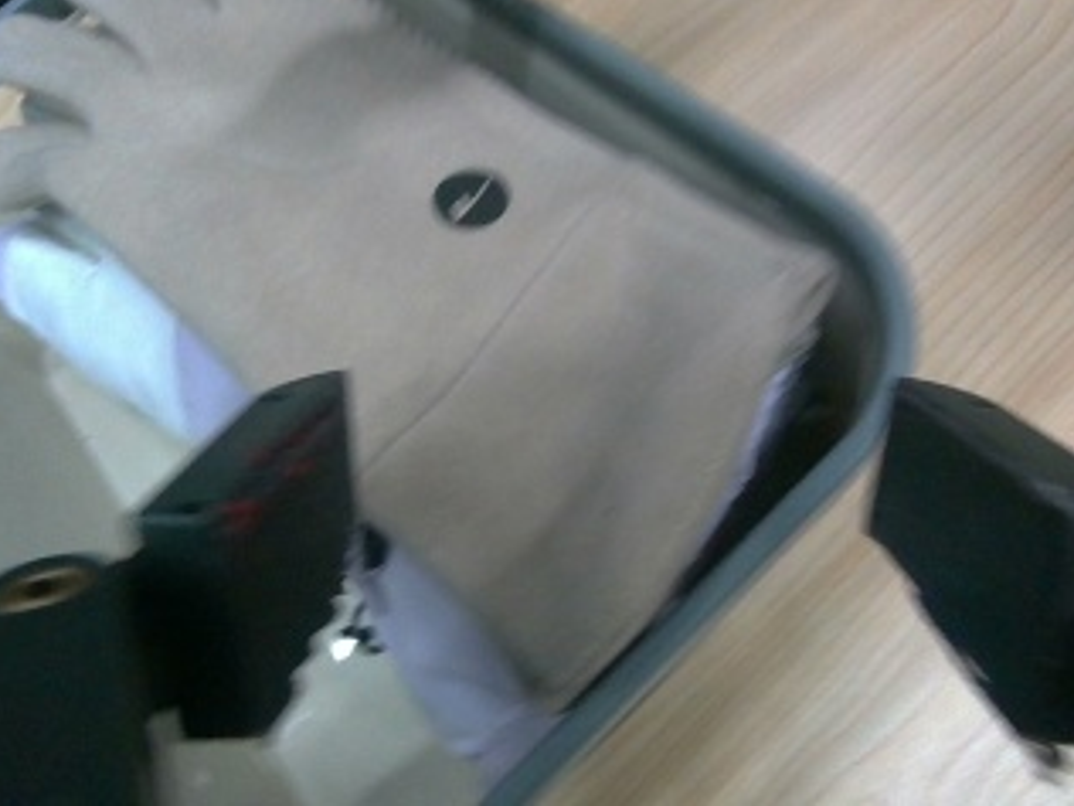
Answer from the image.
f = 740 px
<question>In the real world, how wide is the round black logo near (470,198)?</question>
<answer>0.6 inches</answer>
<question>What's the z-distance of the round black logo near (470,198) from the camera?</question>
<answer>5.7 inches</answer>
